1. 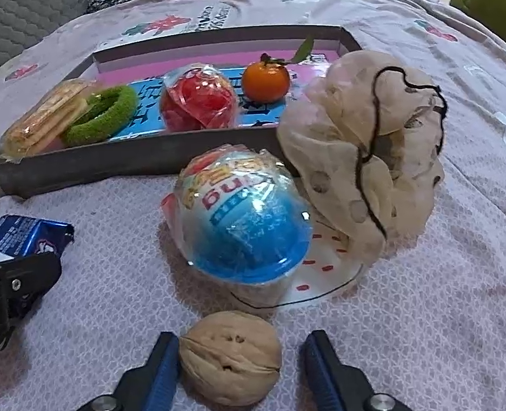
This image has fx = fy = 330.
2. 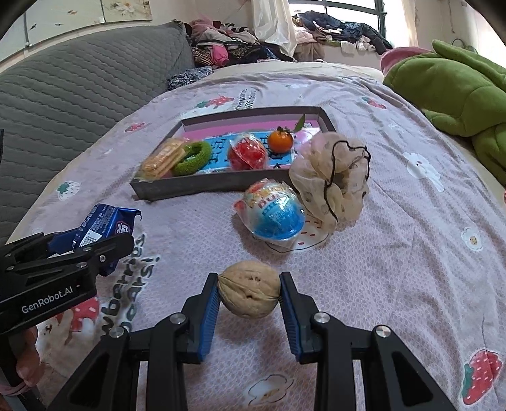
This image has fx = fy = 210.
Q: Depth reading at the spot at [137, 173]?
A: 27 centimetres.
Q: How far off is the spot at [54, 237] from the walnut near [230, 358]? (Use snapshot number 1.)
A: 12 centimetres.
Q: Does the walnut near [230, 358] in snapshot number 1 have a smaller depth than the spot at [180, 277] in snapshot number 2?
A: Yes.
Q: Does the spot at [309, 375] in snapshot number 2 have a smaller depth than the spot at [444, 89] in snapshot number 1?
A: Yes.
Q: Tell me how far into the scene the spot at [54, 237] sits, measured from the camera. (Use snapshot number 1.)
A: 16 centimetres.
